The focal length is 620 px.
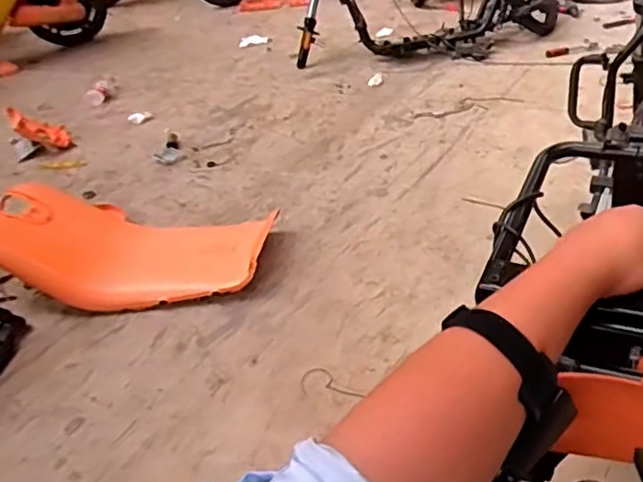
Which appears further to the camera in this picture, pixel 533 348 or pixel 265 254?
pixel 265 254

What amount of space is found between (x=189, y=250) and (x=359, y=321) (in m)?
0.595

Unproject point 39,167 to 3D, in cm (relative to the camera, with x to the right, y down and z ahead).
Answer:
(-87.2, -24.7, 230.4)

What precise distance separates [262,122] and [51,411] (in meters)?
1.347

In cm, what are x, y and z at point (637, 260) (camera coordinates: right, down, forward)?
(24.0, 1.6, 43.5)

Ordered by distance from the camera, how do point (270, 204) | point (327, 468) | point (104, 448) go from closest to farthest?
1. point (327, 468)
2. point (104, 448)
3. point (270, 204)

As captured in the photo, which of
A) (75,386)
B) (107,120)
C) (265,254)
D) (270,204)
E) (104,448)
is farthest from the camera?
(107,120)

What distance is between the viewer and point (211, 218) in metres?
2.013

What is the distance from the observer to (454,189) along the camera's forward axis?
1.895m

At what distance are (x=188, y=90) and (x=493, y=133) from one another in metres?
1.361

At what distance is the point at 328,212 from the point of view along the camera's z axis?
1.884 meters

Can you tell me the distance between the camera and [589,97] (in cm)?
190.1

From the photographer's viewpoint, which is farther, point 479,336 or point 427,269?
point 427,269

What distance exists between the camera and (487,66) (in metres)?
2.759

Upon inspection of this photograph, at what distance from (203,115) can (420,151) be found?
96.7 cm

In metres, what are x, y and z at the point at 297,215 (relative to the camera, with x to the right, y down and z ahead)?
(-0.054, -0.078, 1.909)

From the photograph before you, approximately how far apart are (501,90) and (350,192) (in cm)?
99.5

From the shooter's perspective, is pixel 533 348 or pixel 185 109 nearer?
pixel 533 348

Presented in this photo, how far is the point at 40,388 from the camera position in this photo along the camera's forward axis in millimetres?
1474

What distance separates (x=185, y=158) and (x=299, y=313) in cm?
93.7

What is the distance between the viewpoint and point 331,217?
1855mm

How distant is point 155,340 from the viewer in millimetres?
1538

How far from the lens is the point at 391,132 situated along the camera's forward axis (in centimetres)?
229.5
